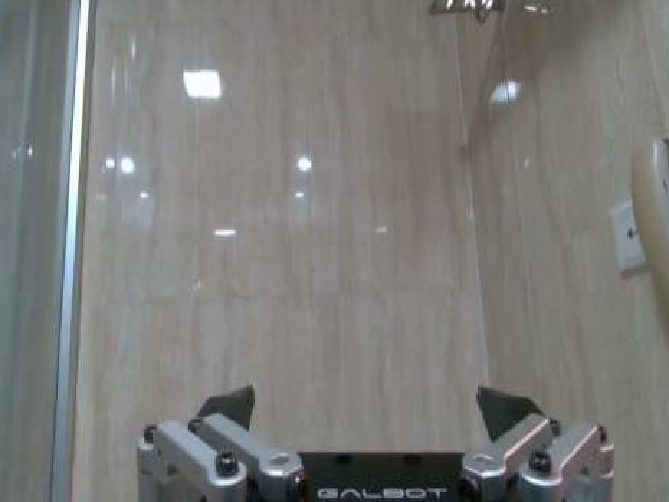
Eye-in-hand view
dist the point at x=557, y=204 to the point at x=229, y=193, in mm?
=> 784 millimeters
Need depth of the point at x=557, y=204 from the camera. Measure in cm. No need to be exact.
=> 96 centimeters
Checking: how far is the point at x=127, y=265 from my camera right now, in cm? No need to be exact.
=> 115 centimeters
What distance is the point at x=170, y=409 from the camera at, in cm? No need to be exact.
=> 111 centimeters
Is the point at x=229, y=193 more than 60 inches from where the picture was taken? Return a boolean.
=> False
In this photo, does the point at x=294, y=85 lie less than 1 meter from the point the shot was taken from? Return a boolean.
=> False
